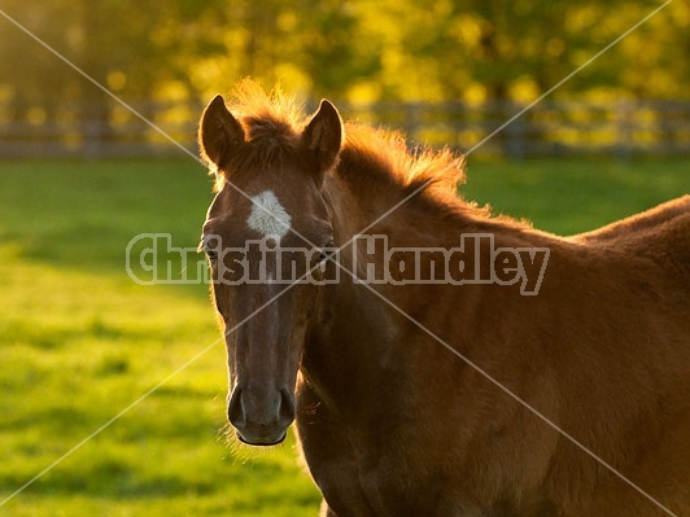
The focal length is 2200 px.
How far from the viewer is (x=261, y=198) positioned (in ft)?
23.5

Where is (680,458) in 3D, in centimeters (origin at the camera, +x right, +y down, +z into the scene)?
(127, 75, 831)

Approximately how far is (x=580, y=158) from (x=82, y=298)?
2898 cm

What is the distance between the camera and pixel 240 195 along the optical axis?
23.8 ft

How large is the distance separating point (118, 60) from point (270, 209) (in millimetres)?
57173

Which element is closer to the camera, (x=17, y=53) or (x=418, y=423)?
(x=418, y=423)

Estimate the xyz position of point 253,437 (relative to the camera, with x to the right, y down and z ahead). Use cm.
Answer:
(-28, 55, 679)

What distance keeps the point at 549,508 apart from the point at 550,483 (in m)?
0.09

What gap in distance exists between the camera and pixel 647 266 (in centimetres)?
885

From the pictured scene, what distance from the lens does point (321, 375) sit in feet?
26.1

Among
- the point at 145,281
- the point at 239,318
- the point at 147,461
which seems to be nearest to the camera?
the point at 239,318

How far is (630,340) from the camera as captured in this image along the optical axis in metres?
8.45

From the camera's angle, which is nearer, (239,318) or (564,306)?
(239,318)

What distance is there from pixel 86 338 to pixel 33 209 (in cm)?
1903

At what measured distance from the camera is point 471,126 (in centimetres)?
5368

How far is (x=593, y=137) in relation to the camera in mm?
61055

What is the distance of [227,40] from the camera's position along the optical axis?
6829 centimetres

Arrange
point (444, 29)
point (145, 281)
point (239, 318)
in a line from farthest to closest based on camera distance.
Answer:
point (444, 29) → point (145, 281) → point (239, 318)

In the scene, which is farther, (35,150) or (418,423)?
(35,150)

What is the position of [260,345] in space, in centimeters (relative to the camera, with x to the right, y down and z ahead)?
(-27, 27, 691)

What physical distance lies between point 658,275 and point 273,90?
5.65ft

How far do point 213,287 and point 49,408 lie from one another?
923cm

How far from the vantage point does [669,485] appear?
8330mm
